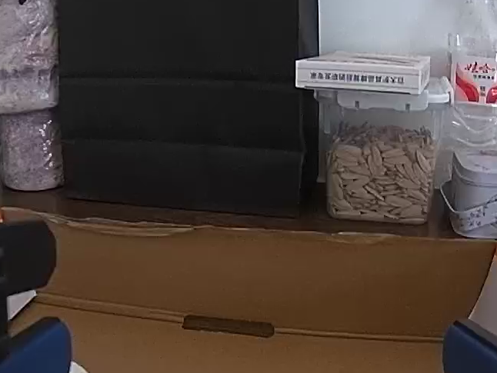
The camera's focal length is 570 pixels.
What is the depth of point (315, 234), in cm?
32.7
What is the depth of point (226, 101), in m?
0.523
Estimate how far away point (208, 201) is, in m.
0.553
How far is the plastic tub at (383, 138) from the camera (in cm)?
50.9
